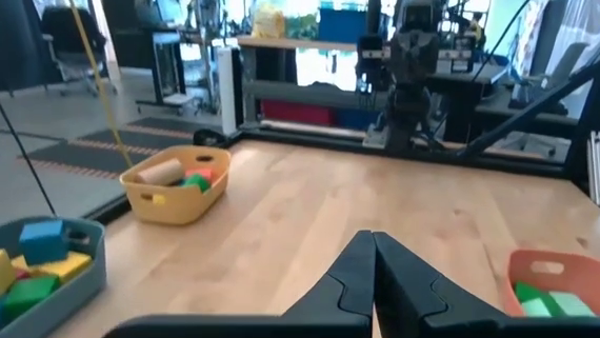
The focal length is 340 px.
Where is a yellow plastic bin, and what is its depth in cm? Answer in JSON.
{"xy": [172, 205], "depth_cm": 42.8}
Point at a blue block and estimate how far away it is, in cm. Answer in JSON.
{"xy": [43, 242], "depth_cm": 30.7}
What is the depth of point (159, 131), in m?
3.497
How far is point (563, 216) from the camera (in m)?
0.552
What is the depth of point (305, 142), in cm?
78.4
